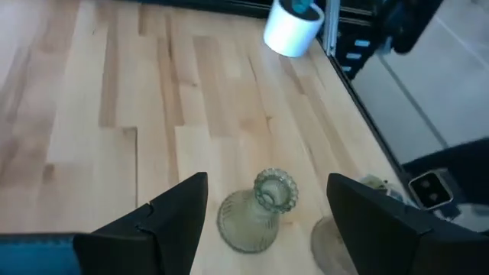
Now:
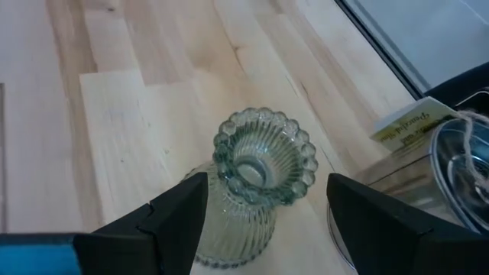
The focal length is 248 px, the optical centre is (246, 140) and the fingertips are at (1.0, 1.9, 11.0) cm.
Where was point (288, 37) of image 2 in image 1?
[305, 112]
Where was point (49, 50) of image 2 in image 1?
[159, 109]
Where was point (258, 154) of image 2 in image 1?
[272, 190]
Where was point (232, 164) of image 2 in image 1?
[261, 192]
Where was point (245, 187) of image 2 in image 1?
[265, 203]
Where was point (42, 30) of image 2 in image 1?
[156, 95]
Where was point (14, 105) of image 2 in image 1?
[141, 141]
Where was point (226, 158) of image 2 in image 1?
[258, 190]
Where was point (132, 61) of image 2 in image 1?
[204, 121]
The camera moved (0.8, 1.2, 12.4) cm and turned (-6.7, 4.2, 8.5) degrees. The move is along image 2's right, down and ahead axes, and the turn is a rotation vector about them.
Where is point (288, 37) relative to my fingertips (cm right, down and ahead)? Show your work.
Same point in image 1: (305, 112)
Lens distortion: small
Without the rotation = (305, 112) rotated by (6.7, -4.2, -8.5) degrees = (280, 76)
Disparity in y = 76 - 37 = 39 px
Pixels from centre = 76 - 140 = -64 px
Depth = (focal length × move down - pixels from centre × move ahead) / disparity = (248 × 1.2 - (-64) × 12.4) / 39 = (297.6 - (-793.6)) / 39 = 1091.2 / 39 = 28.0 cm
Right of the camera = (x - centre x) × depth / focal length = (288 - 246) × 28.0 / 248 = 4.7 cm
Down from the camera = (y - centre y) × depth / focal length = (37 - 140) × 28.0 / 248 = -11.6 cm
Offset = (right, down, depth) - fingertips = (4.7, -11.6, 28.0) - (1.0, 1.9, 11.0) = (3.7, -13.5, 17.0) cm
If I closed now, would that point be between the fingertips? no
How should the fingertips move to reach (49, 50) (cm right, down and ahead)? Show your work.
Same point in image 1: (159, 109)
Lens distortion: small
Without the rotation = (159, 109) rotated by (6.7, -4.2, -8.5) degrees = (130, 93)
Disparity in x = 130 - 49 = 81 px
Pixels from centre = 130 - 246 = -116 px
Depth = (focal length × move right - pixels from centre × move ahead) / disparity = (248 × 0.8 - (-116) × 12.4) / 81 = (198.4 - (-1438.4)) / 81 = 1636.8 / 81 = 20.2 cm
Right of the camera ≈ -16.3 cm
Down from the camera ≈ -7.4 cm
Offset = (right, down, depth) - fingertips = (-16.3, -7.4, 20.2) - (1.0, 1.9, 11.0) = (-17.3, -9.3, 9.2) cm
If I closed now, would that point be between the fingertips? no
